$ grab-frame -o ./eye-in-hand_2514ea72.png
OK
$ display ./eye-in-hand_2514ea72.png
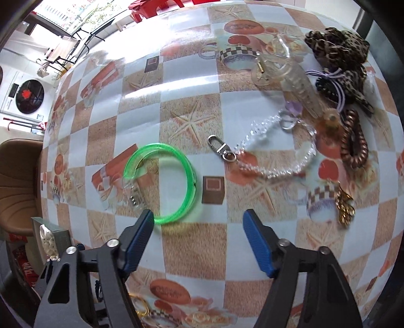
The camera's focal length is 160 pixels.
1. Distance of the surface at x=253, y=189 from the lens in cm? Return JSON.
{"value_cm": 12.9}
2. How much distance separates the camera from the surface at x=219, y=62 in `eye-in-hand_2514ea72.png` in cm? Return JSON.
{"value_cm": 14.2}
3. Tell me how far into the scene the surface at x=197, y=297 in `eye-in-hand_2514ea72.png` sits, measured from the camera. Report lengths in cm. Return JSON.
{"value_cm": 13.3}
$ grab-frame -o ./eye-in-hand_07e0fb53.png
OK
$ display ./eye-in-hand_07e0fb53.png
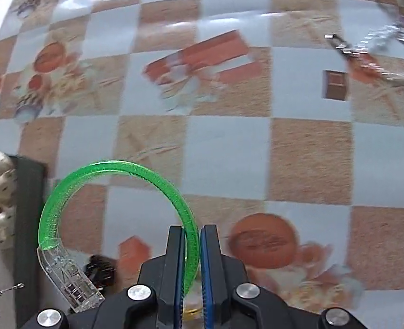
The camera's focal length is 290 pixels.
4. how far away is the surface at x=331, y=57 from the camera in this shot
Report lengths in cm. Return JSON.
{"value_cm": 21.6}
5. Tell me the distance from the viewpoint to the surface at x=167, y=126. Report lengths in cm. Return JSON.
{"value_cm": 24.1}
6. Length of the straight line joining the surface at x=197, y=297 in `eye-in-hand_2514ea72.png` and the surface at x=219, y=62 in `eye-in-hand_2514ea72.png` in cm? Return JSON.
{"value_cm": 26.5}
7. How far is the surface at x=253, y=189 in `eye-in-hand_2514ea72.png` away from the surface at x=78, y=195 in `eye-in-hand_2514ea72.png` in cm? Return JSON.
{"value_cm": 24.7}
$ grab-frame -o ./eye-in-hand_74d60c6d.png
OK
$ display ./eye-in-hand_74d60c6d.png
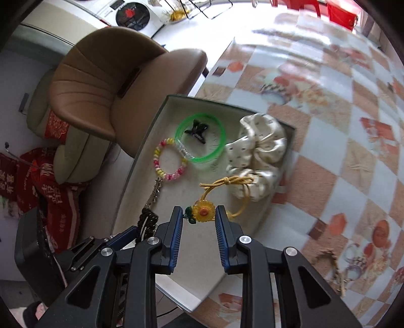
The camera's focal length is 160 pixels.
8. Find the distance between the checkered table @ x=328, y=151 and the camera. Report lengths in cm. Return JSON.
{"value_cm": 15.2}
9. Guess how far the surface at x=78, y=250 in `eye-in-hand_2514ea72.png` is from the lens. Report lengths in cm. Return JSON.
{"value_cm": 6.1}
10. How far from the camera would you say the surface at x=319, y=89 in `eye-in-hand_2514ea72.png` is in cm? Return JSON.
{"value_cm": 10.7}
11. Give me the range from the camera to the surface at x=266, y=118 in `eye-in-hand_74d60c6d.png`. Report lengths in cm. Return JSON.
{"value_cm": 15.9}
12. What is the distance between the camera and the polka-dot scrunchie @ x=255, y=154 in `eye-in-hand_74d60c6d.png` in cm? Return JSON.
{"value_cm": 16.9}
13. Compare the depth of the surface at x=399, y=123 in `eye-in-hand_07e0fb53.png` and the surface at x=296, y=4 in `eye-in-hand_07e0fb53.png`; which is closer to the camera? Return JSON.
{"value": "surface at x=399, y=123 in `eye-in-hand_07e0fb53.png`"}
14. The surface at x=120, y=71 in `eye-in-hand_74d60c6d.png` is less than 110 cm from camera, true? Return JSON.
{"value": true}
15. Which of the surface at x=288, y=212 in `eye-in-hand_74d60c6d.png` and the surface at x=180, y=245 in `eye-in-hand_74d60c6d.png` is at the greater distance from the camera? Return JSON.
{"value": "surface at x=180, y=245 in `eye-in-hand_74d60c6d.png`"}
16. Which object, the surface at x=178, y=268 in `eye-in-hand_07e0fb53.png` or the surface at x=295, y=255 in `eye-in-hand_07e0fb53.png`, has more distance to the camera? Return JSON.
{"value": "surface at x=295, y=255 in `eye-in-hand_07e0fb53.png`"}
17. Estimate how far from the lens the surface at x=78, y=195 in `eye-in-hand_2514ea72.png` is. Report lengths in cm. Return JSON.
{"value_cm": 19.0}
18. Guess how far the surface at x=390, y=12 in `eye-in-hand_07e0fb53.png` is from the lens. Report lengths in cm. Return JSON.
{"value_cm": 20.7}
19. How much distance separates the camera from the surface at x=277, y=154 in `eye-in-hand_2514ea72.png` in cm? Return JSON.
{"value_cm": 12.4}
